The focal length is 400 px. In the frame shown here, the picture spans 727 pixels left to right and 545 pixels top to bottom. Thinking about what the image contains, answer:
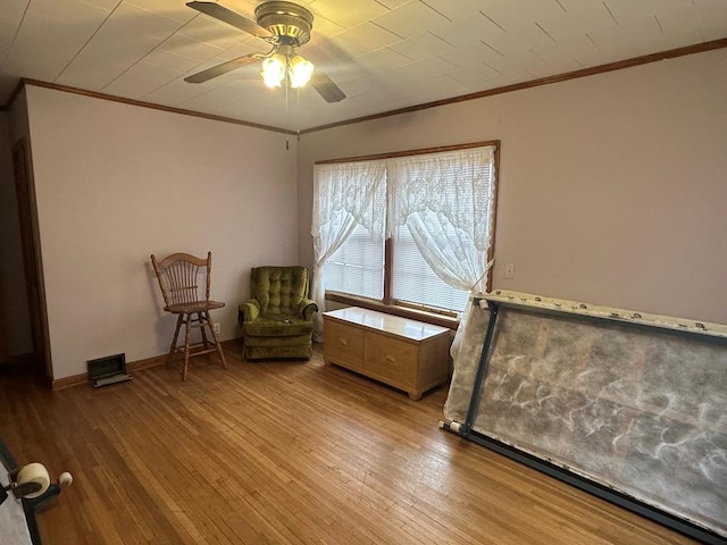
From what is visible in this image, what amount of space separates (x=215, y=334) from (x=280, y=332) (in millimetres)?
665

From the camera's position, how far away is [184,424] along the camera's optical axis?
2.88 meters

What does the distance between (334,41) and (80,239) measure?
272 centimetres

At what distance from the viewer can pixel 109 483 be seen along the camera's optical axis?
225 cm

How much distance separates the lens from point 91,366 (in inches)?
140

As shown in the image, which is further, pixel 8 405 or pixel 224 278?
pixel 224 278

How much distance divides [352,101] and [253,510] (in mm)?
3107

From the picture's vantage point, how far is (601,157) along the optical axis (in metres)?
2.68

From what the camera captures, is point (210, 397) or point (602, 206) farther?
point (210, 397)

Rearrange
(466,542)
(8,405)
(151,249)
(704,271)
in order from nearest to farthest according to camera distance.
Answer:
(466,542)
(704,271)
(8,405)
(151,249)

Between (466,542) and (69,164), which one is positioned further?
(69,164)

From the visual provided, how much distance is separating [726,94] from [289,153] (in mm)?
3946

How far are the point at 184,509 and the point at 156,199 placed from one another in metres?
2.81

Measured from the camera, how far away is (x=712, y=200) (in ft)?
7.61

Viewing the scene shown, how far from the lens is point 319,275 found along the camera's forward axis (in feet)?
15.5

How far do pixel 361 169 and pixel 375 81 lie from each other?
121 centimetres

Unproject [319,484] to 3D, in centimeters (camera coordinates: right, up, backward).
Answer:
(-25, -119, -227)

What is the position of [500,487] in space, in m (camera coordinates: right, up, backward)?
(0.77, -1.21, -2.25)

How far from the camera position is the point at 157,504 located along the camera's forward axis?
209 centimetres

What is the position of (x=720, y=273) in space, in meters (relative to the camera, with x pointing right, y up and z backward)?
(2.06, 0.00, -2.31)

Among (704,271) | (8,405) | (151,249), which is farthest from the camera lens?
(151,249)

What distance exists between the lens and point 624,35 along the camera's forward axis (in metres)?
2.19

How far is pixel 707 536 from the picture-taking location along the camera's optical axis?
1.91 metres
